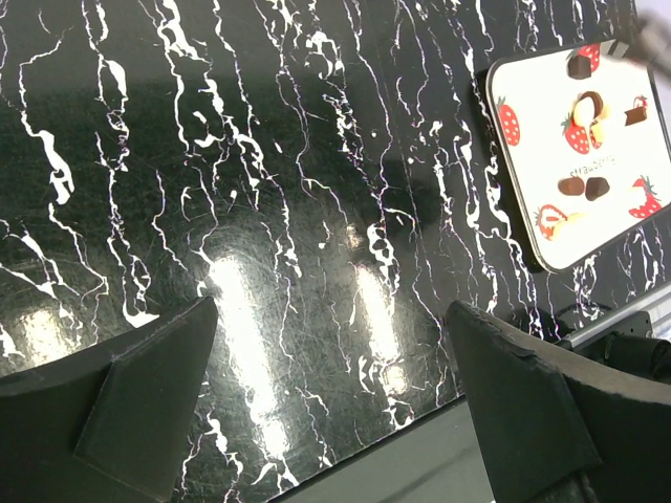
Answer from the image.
Prompt: Depth ordering question: the spot at pixel 321,162 in front of the spot at pixel 602,463 relative to the camera? Reply YES or NO.
Response: NO.

Prompt: Depth ordering question: the spot at pixel 394,51 in front of the spot at pixel 643,343 relative to the camera? Reply YES or NO.
Response: YES.

Prompt: Depth ordering question: the spot at pixel 315,327 in front of the spot at pixel 165,353 relative to the camera? Reply YES or NO.
Response: NO.

Prompt: Straight-line distance, the spot at pixel 643,343 to the spot at pixel 315,327? Answer in millimetres. Just the number.
Response: 427

Prompt: What's the 3D distance the spot at pixel 321,162 to the spot at pixel 365,80? Answer in millimetres. Just the number.
Response: 102

Prompt: What depth would a depth sensor at the camera report for the spot at pixel 365,80? Answer in millimetres. Just the number.
Response: 407

